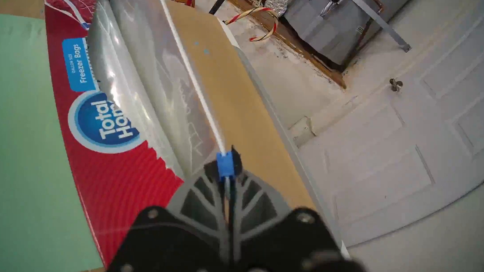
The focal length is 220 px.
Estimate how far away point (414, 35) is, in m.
1.138
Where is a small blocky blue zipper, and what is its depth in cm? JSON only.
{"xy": [225, 166], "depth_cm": 10.5}
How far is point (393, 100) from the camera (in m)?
1.114
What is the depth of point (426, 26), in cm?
106.8
